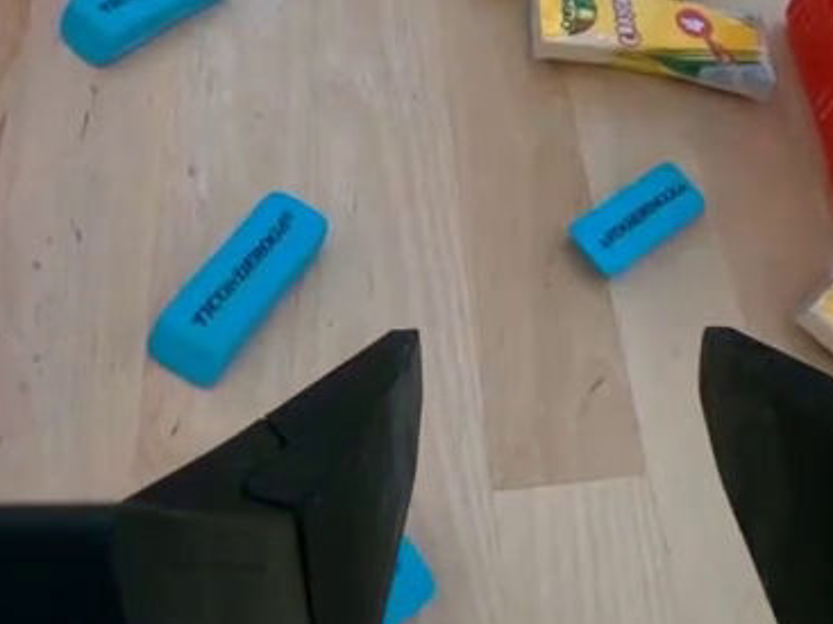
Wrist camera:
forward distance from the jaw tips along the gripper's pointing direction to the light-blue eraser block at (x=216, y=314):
0.085 m
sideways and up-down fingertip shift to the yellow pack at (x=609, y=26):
right 0.034 m, up 0.031 m
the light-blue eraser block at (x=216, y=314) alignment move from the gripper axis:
left 0.086 m, down 0.036 m
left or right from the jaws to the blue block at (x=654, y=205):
right
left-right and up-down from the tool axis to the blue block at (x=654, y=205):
right 0.046 m, down 0.025 m
